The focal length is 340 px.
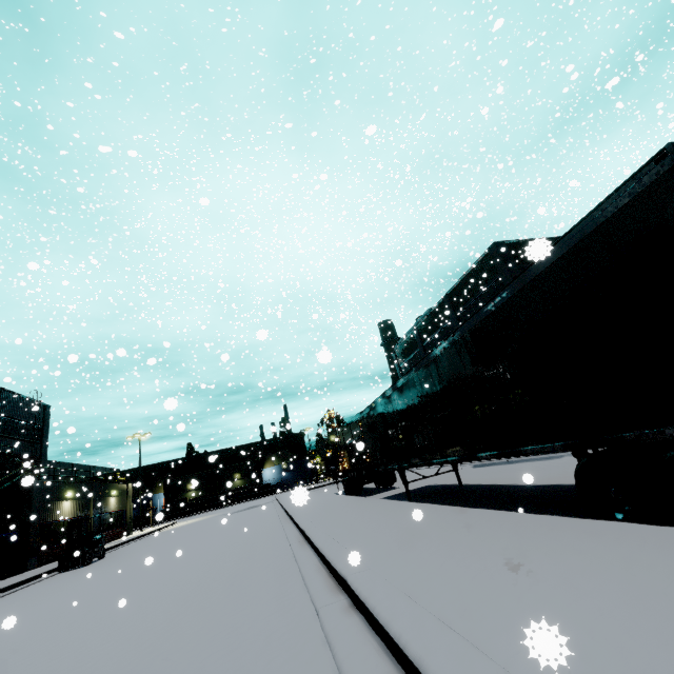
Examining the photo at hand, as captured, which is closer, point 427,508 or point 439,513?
point 439,513

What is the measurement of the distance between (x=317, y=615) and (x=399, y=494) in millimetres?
12866

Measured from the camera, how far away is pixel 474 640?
2205 mm

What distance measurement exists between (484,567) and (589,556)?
36.0 inches

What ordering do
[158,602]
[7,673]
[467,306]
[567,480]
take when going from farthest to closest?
[467,306]
[567,480]
[158,602]
[7,673]

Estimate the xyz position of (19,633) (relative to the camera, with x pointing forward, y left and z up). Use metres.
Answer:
(6.62, 6.24, -5.82)

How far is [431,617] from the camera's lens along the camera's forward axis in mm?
2570

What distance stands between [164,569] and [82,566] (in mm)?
11712

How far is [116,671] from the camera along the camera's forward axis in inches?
149

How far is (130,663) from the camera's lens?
12.8 feet

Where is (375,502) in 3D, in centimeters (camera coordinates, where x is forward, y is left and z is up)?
(1072, -122, -528)

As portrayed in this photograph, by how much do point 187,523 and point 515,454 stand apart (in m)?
35.8

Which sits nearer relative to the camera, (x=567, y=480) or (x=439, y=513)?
(x=439, y=513)

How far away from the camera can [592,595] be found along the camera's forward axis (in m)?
2.39

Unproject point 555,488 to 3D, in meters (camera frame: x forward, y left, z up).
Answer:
(8.66, -5.62, -3.89)

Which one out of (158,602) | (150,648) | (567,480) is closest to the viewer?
(150,648)

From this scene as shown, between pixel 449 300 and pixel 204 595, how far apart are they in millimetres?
32239

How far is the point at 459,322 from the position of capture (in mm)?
33062

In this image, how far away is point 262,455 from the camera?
72562 mm

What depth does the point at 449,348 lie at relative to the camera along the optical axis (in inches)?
321

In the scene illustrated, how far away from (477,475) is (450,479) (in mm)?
1535

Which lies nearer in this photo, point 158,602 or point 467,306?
point 158,602

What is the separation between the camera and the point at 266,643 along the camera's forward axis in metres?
3.54
